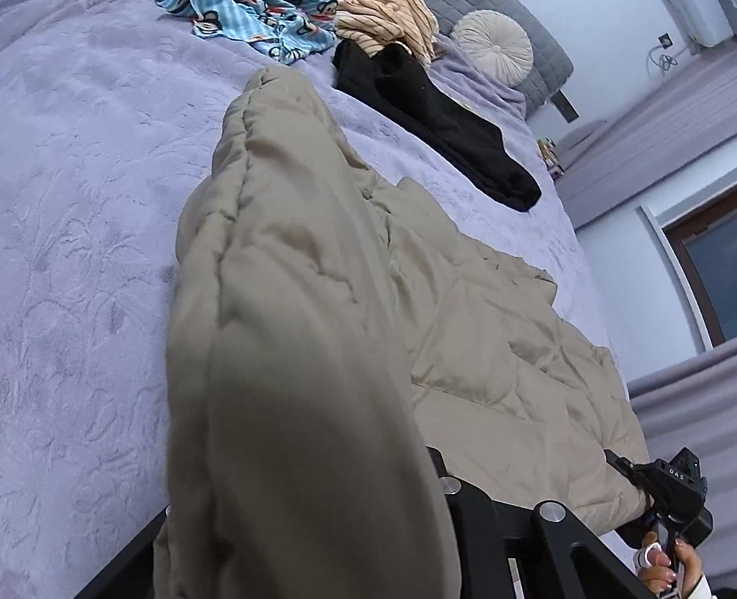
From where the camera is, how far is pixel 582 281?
719 mm

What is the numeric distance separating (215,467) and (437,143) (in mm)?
557

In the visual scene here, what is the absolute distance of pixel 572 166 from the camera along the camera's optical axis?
1524 mm

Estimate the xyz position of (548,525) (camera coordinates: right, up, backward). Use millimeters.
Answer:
(40, -48, -54)

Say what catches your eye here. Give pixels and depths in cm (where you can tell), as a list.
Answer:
- lavender bedspread [33, 231]
- round cushion [492, 48]
- striped tan cloth [385, 16]
- blue monkey-print cloth [252, 6]
- large beige quilted jacket [473, 331]
- black garment [434, 116]: 50.5 cm

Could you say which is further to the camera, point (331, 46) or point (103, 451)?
point (331, 46)

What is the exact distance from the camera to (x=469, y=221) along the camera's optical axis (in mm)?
449

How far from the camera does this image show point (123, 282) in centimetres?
16.1

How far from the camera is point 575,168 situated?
1.50 meters

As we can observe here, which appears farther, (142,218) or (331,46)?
(331,46)

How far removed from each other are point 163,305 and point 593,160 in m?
1.90

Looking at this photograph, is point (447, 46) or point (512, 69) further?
point (512, 69)

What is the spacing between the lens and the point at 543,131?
5.316ft

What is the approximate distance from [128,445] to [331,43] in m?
0.67

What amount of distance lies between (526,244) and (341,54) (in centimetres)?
47.0

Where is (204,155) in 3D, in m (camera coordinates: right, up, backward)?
(-0.135, 0.123, -0.240)

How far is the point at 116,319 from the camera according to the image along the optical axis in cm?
15.0

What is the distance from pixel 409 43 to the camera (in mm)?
657
